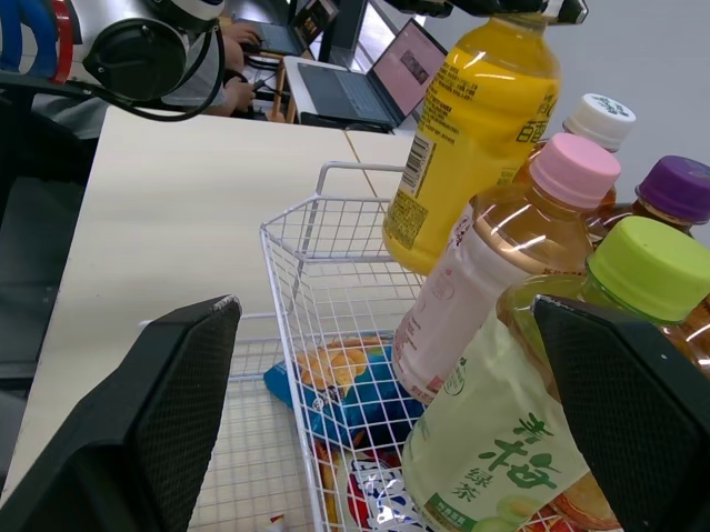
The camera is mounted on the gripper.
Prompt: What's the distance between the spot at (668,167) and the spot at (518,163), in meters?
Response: 0.065 m.

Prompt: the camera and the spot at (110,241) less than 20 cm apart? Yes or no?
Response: No.

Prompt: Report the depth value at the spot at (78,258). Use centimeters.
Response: 43.1 cm.

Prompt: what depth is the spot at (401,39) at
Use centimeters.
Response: 123.1 cm.

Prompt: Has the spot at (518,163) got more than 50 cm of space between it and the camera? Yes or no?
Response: No.

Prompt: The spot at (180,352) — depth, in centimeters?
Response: 7.0 cm.

